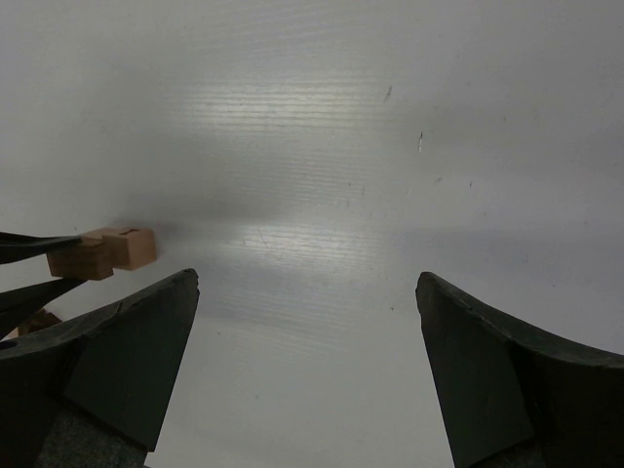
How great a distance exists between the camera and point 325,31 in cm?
25.2

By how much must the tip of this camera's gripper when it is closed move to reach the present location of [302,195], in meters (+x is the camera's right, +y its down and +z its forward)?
(-0.007, -0.046, 0.137)

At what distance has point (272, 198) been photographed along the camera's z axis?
295 mm

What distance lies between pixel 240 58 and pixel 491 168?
0.624 ft

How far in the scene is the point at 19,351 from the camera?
0.233 feet

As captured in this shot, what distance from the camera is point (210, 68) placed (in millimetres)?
287

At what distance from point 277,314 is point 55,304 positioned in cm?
28.2

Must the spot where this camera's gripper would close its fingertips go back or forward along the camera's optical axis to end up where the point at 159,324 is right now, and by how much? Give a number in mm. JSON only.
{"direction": "back", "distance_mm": 33}

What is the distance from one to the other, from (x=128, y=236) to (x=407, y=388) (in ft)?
0.861

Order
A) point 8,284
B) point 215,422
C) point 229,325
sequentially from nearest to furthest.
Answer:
point 229,325
point 215,422
point 8,284

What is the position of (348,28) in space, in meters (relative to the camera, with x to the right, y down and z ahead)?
(0.019, -0.131, 0.246)

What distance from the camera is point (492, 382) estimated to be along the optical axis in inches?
3.24

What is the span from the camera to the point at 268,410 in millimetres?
352

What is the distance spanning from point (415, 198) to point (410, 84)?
0.239 feet

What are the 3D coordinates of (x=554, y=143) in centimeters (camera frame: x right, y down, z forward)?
(13.7, -5.2, 22.2)

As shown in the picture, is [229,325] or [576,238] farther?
[229,325]

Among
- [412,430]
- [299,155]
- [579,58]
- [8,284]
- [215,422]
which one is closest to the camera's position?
[579,58]

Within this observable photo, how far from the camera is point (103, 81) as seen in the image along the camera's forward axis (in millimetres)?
325

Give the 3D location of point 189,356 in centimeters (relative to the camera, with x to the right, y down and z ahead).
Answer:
(-12.7, 12.1, 37.0)

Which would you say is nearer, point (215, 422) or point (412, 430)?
point (412, 430)

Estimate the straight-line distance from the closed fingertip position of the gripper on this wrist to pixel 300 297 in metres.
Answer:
0.164

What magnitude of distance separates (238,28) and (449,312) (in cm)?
25.3

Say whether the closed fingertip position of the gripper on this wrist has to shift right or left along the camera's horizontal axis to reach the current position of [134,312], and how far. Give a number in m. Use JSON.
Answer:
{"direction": "left", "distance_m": 0.044}

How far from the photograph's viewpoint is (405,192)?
259mm

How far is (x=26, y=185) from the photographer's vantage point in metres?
0.392

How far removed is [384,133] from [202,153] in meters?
0.148

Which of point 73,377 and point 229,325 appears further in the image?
point 229,325
